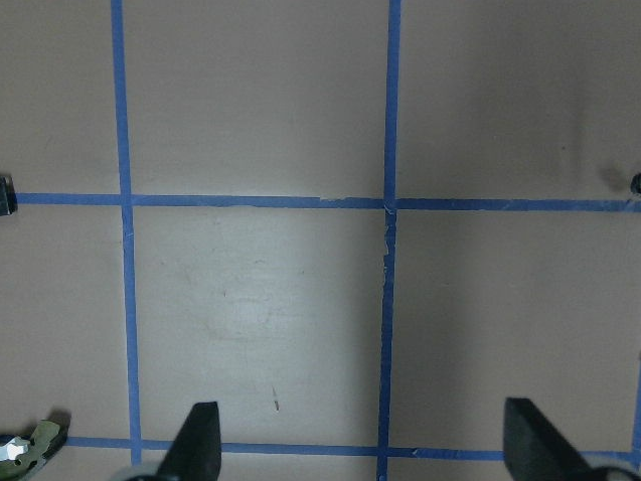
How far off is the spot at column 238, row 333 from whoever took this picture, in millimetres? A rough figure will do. 442
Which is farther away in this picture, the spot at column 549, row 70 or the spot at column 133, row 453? spot at column 133, row 453
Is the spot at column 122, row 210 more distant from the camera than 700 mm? no
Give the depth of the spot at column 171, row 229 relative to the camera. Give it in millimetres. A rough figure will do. 431
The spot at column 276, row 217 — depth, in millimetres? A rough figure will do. 426
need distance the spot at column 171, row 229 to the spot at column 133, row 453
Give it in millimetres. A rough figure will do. 228
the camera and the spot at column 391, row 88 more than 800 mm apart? no
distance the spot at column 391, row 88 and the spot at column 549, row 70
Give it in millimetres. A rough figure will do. 136
